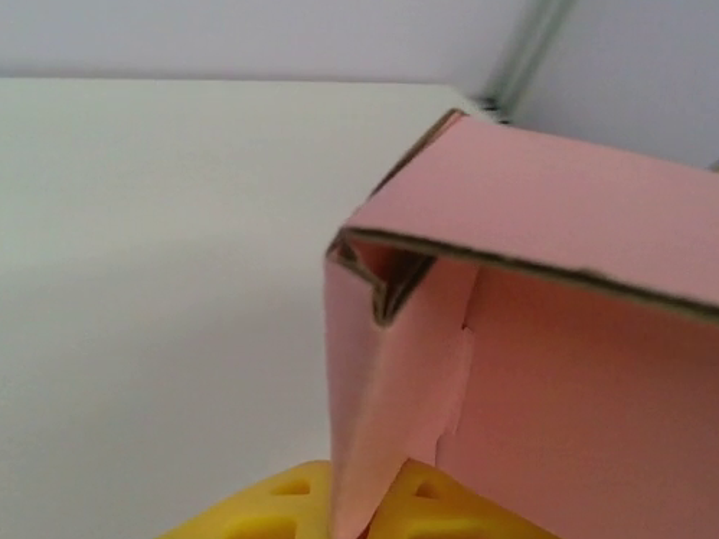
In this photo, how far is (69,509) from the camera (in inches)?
8.04

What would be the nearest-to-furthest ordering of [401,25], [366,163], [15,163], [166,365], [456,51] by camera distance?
[166,365] → [15,163] → [366,163] → [401,25] → [456,51]

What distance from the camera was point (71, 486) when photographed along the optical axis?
21.0cm

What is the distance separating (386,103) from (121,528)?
1.538 feet

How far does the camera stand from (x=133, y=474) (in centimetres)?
22.1

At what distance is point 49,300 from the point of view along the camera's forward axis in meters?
0.268

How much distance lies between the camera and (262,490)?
0.261 ft

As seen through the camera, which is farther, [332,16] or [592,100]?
[592,100]

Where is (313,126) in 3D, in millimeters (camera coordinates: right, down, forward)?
(-39, -122, 486)

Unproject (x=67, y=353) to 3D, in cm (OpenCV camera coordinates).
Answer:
(-13.1, 3.8, 25.0)

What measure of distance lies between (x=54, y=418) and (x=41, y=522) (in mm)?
43

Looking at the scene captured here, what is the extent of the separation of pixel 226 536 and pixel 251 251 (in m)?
0.283

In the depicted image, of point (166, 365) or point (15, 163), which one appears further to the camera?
point (15, 163)

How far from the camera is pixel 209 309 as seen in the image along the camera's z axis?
298mm

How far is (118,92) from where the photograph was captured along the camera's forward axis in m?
0.422

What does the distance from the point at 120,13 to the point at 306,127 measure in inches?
6.32

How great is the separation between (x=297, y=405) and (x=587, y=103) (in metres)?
0.543

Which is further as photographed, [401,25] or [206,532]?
[401,25]

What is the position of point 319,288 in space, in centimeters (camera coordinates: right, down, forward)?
(-2.4, 1.2, 33.8)

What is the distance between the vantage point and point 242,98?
1.573ft

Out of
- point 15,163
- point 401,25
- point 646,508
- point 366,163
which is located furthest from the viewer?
point 401,25

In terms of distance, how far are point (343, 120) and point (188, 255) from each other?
246 mm

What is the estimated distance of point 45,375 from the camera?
0.785ft
